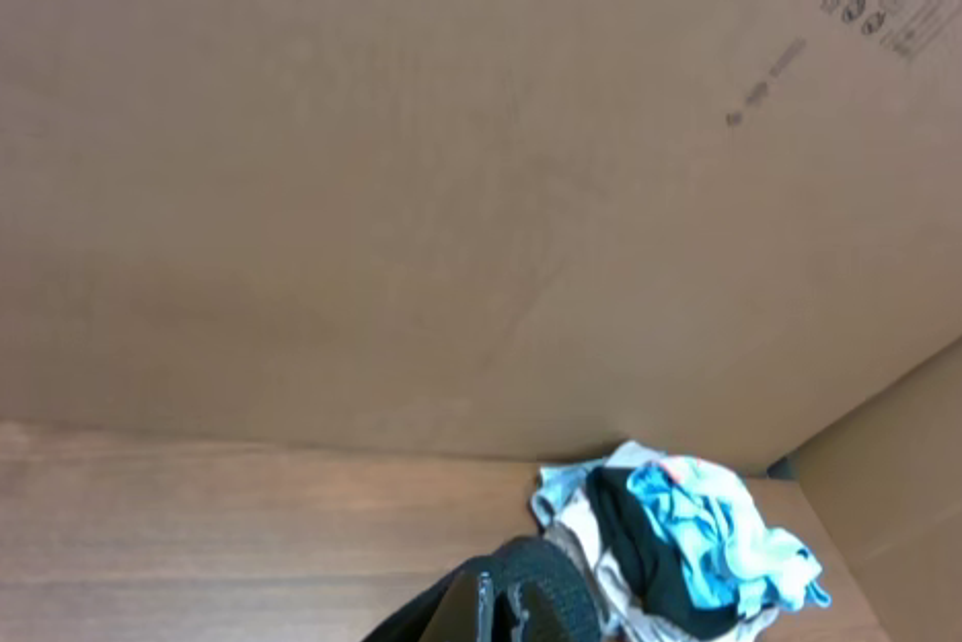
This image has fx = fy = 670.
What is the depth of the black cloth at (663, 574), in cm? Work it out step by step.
Real span ≈ 22.5 cm
Endpoints: (588, 475), (712, 639)
Apparent span = √((712 - 588)² + (639 - 475)²) = 206 px
Distance from the camera = focal length · real span / apparent span = 670 · 22.5 / 206 = 73.2 cm
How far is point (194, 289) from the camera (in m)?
0.549
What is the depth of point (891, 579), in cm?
102.7
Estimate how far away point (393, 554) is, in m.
0.726
